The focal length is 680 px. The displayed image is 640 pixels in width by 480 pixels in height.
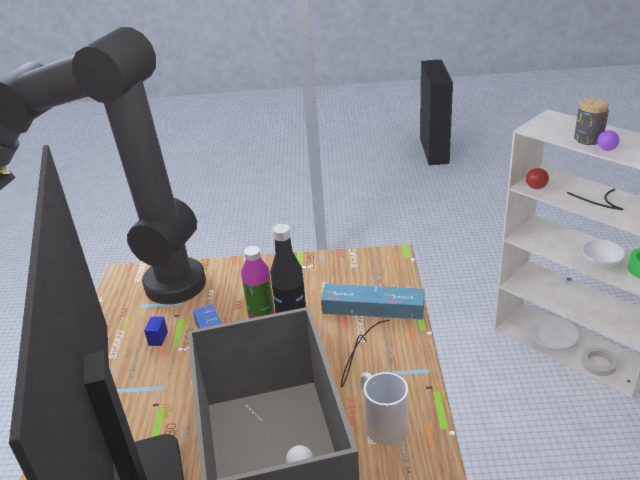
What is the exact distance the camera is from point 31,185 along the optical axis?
144.50 inches

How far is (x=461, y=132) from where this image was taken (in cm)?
384.4

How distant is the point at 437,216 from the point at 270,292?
6.340 ft

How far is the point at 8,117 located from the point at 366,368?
856 mm

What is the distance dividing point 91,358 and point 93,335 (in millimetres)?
135

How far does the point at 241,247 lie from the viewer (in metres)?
3.04

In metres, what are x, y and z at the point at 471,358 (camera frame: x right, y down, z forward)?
(0.530, 0.414, 2.369)

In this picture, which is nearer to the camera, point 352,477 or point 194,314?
point 352,477

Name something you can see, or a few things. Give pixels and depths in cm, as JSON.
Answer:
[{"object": "bottle", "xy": [256, 284], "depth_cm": 129.4}, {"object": "mug", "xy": [385, 417], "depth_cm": 104.2}]

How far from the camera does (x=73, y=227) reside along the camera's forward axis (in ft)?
3.44

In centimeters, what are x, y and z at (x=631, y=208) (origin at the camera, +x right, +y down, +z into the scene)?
(92.0, -9.3, 200.2)

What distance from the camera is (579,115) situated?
75.02 inches

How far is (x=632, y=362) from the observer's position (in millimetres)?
2294

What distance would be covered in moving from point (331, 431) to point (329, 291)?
1.152 feet

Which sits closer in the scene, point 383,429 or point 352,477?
point 352,477

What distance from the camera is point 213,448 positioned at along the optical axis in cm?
108.7

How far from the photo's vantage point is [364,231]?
121.11 inches

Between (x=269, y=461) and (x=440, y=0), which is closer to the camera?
(x=269, y=461)
